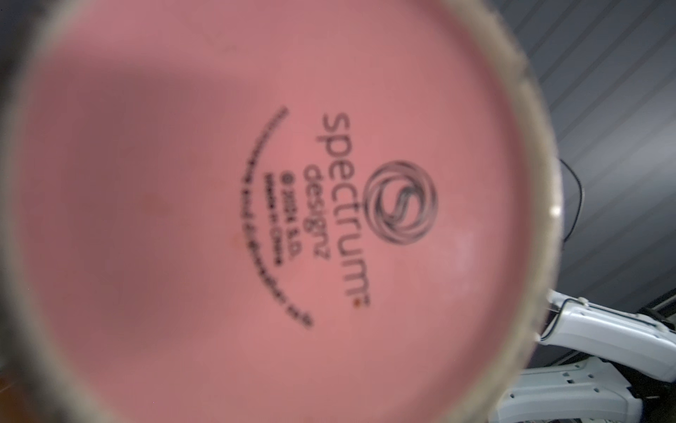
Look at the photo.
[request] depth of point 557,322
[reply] 29.6 cm
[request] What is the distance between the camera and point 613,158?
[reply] 51.3 cm
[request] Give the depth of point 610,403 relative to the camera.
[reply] 33.6 cm
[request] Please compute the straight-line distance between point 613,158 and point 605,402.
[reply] 45.6 cm
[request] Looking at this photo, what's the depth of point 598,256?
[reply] 54.4 cm
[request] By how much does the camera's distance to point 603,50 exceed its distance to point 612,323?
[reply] 19.5 cm
